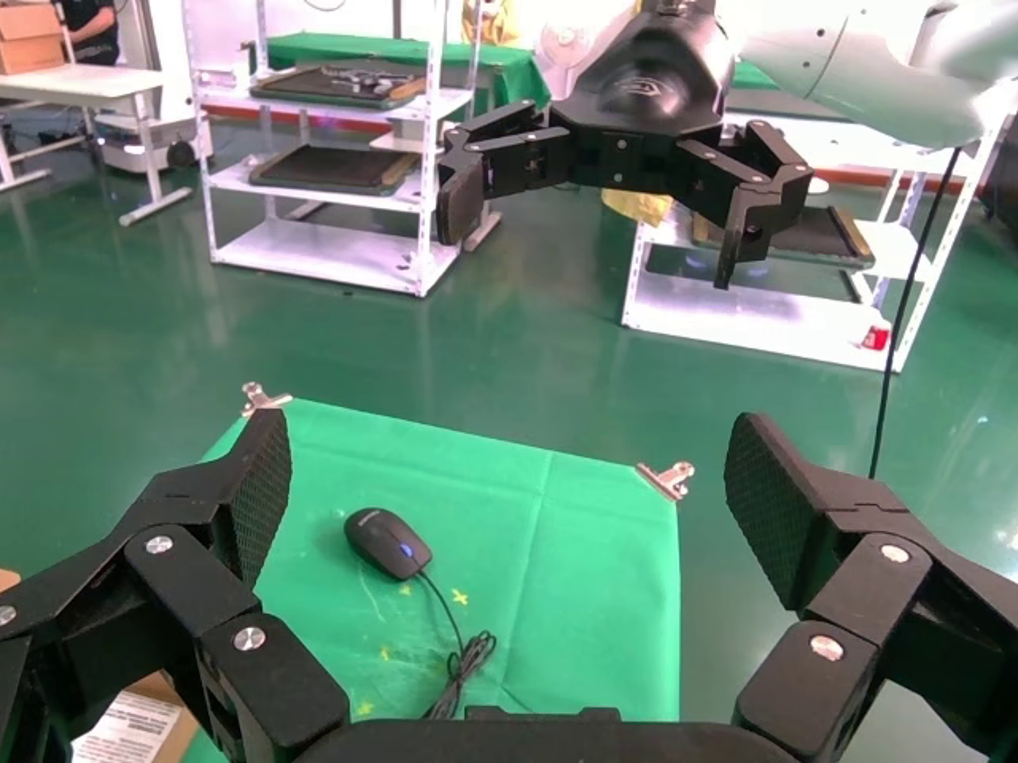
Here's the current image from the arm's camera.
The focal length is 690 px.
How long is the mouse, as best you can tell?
0.3 feet

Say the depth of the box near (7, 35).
9.5 feet

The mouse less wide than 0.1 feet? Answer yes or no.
no

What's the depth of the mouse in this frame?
2.3 feet

